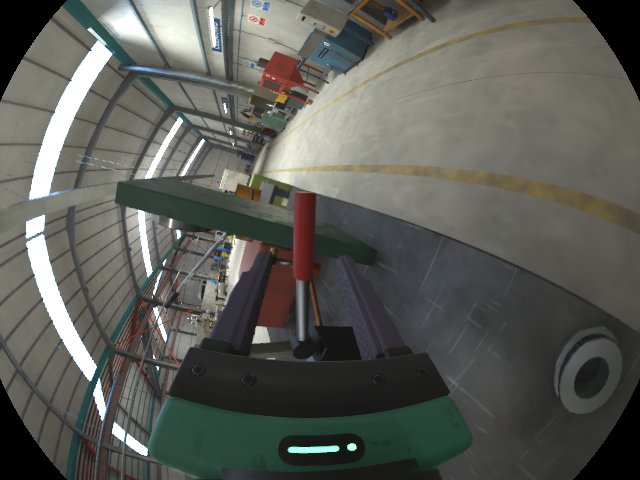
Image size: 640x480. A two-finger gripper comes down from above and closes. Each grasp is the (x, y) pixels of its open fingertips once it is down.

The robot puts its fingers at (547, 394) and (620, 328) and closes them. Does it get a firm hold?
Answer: Yes

